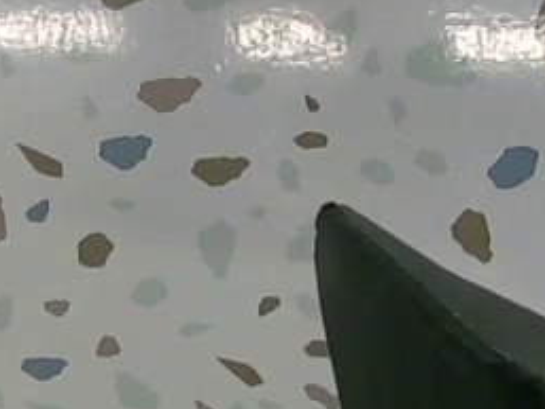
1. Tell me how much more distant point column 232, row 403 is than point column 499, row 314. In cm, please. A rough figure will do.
22
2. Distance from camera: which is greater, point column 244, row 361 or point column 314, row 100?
point column 244, row 361
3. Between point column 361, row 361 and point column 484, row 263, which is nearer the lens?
point column 361, row 361
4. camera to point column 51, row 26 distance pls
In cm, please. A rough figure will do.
26
